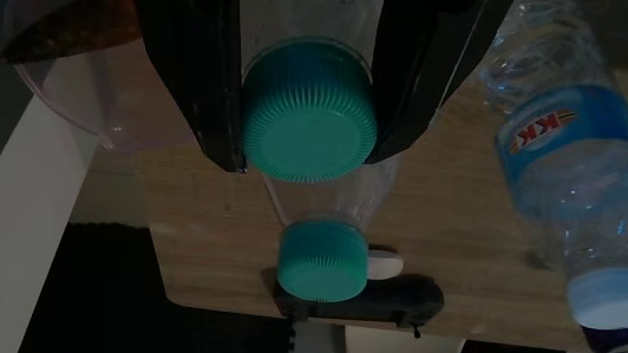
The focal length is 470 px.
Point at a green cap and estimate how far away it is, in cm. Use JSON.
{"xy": [309, 119], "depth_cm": 8.7}
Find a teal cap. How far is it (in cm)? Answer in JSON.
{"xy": [322, 263], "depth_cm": 14.4}
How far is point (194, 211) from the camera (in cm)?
51.3
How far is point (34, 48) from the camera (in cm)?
23.4
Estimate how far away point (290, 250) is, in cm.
14.8
